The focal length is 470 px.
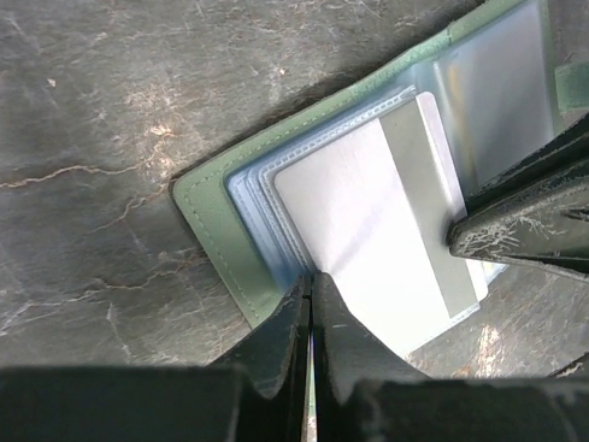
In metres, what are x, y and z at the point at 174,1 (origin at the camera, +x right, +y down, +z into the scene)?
(-0.029, -0.052, 0.114)

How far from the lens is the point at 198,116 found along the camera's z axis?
0.125 meters

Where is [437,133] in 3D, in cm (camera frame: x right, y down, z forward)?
(4.7, -2.9, 15.3)

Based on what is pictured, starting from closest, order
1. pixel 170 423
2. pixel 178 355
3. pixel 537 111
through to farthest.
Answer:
1. pixel 170 423
2. pixel 178 355
3. pixel 537 111

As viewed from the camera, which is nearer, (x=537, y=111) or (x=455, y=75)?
(x=455, y=75)

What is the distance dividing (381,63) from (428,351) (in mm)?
128

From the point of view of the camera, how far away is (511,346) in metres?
0.249

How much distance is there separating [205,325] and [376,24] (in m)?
0.107

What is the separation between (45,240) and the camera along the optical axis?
0.114 meters

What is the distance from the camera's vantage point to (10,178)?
0.107 metres

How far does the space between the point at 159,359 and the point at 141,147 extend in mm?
62

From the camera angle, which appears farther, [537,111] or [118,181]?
[537,111]

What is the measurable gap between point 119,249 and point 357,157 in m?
0.072

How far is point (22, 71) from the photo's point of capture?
0.103m

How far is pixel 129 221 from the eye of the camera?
0.123 metres

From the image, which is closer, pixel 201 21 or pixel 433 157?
pixel 201 21

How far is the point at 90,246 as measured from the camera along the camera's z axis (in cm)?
12.0

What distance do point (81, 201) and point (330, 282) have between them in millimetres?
72

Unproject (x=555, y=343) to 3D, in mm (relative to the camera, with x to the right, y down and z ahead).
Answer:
(159, 75, 278)

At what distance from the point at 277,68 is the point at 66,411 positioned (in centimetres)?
11.5

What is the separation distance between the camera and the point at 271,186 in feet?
0.446

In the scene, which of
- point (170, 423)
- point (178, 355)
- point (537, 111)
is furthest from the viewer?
point (537, 111)

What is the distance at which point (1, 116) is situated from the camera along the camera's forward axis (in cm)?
10.3
